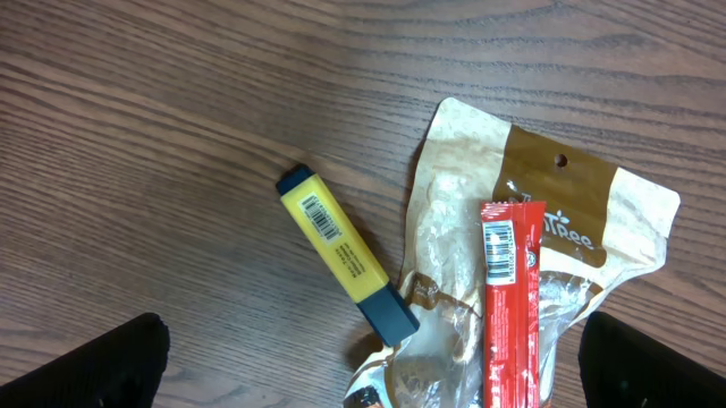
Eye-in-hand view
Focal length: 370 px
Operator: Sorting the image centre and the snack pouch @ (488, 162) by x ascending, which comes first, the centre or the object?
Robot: the centre
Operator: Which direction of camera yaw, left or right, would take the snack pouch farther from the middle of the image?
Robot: left
